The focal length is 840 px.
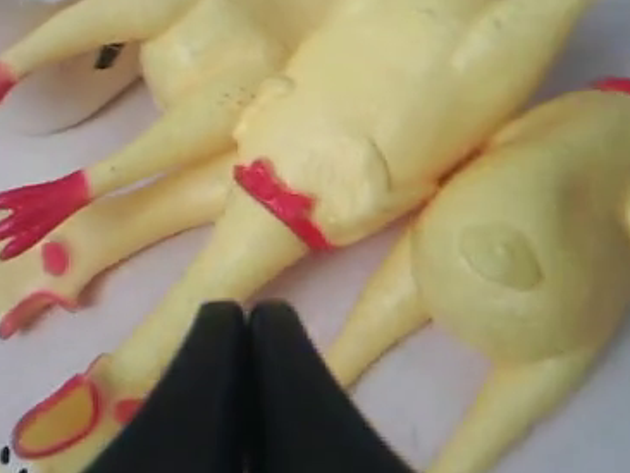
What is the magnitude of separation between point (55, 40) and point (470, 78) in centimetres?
16.5

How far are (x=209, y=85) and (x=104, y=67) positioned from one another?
0.08m

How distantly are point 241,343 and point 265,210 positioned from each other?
219mm

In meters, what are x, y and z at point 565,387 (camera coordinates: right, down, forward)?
(0.088, 0.052, 0.319)

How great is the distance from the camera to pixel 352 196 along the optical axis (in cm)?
31.5

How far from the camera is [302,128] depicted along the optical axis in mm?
318

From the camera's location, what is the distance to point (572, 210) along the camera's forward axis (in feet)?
1.01

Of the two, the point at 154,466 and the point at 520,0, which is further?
the point at 520,0

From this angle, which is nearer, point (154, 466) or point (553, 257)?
point (154, 466)

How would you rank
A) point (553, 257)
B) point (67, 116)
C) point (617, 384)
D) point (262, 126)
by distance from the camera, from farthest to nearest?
1. point (67, 116)
2. point (617, 384)
3. point (262, 126)
4. point (553, 257)

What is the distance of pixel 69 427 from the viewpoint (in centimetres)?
30.6

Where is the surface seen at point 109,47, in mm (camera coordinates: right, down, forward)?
(-98, -90, 391)

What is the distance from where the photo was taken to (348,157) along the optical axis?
31.2 centimetres

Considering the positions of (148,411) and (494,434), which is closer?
(148,411)

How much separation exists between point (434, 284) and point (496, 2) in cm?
10.6

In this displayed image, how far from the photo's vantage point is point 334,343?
14.00 inches

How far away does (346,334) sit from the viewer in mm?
353

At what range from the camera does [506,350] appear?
31.4 centimetres

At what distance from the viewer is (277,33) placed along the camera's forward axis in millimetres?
366

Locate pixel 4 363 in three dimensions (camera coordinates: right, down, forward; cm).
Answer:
(-13.8, 5.6, 37.6)

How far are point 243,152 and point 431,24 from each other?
0.09 m

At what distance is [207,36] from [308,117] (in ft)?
0.23

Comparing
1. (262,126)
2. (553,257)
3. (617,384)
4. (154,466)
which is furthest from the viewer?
(617,384)
